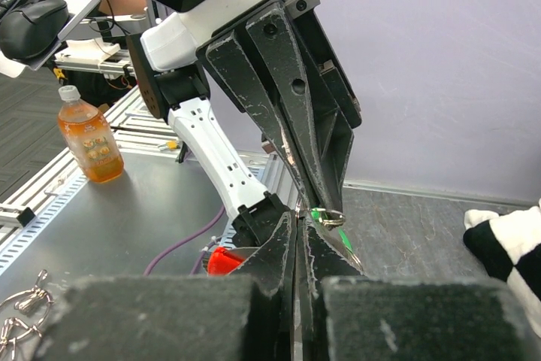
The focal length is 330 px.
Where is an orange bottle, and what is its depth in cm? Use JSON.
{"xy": [84, 127], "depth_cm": 62.2}
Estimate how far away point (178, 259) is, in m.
0.577
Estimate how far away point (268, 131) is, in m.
0.187
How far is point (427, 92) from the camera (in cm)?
66.3
